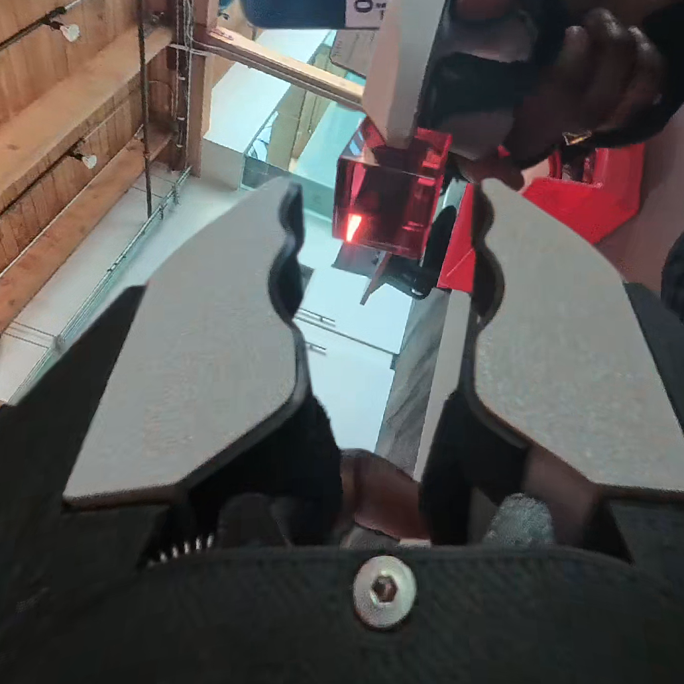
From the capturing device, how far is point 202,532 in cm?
7.4

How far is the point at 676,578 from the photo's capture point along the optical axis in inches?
2.26

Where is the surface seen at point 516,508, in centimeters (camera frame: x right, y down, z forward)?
(2.0, 1.7, 6.4)

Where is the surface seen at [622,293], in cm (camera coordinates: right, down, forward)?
(4.8, -0.9, 8.6)

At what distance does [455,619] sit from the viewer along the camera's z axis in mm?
54

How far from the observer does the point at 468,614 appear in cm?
5.4

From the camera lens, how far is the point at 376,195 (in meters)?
0.13

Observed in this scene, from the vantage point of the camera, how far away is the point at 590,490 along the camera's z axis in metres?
0.07

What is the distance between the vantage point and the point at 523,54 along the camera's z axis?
14.5 centimetres

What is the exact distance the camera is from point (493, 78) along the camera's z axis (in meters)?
0.16

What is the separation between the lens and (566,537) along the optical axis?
70 mm
